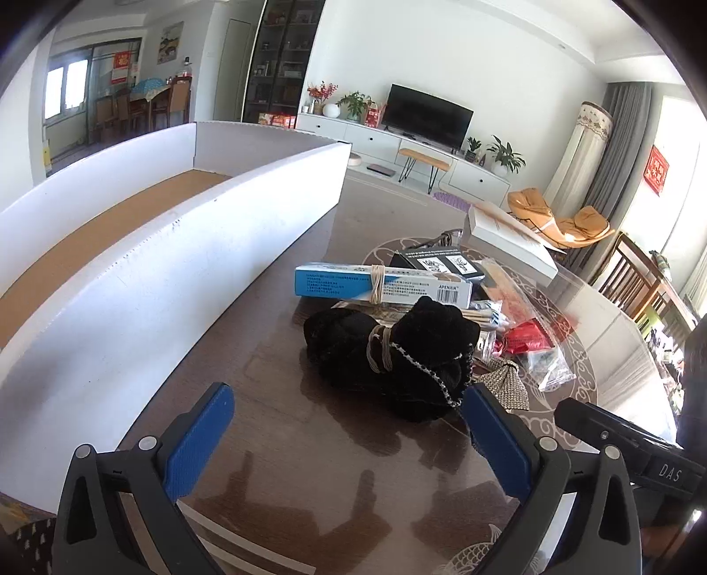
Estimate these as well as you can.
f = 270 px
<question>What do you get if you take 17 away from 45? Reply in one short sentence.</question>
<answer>Taking 17 away from 45 leaves 28.</answer>
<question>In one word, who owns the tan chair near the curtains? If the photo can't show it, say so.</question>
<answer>Unknown.</answer>
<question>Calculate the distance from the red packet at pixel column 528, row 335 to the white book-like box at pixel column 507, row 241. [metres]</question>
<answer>About 0.298 m.</answer>
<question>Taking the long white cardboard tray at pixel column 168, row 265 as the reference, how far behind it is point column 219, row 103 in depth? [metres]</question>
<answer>It's 3.108 m deeper.</answer>
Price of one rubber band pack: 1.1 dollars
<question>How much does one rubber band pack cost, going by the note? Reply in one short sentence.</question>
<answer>One rubber band pack costs 1.1 dollars.</answer>
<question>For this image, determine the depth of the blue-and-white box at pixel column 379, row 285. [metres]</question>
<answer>Maybe 0.208 m.</answer>
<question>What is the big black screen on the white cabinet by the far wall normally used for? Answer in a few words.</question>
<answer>Watching shows and films.</answer>
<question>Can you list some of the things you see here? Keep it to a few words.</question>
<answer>Black pouch, boxes, table, television, plants, curtains.</answer>
